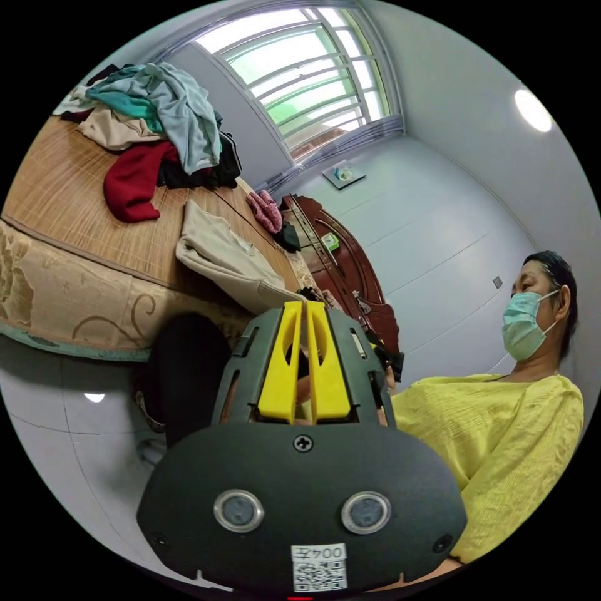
For this image, is the camera closer to the point at <399, 338> or not, when compared with the point at <371, 406>? Yes or no? -> no
depth check: the point at <282, 242> beyond the point at <285, 379>? Yes or no? -> yes
Tell me the depth offset from the point at <324, 372> to the point at <414, 174>. I need it in feet. Roughly is fine. -> 5 ft
What's the distance from my viewpoint to the point at <407, 260>, in feet? Roughly is fine. -> 5 ft
Q: distance between the point at <399, 338> and the point at <324, 372>, in feet? Roughly is fine. -> 5 ft
How far does the point at <285, 379> sit from the point at <282, 242>, in feet? Roughly is fine. -> 5 ft
Report the point-to-point distance between the point at <371, 406> and the point at <414, 174>. I need it in feet. Roughly is fine. -> 9 ft
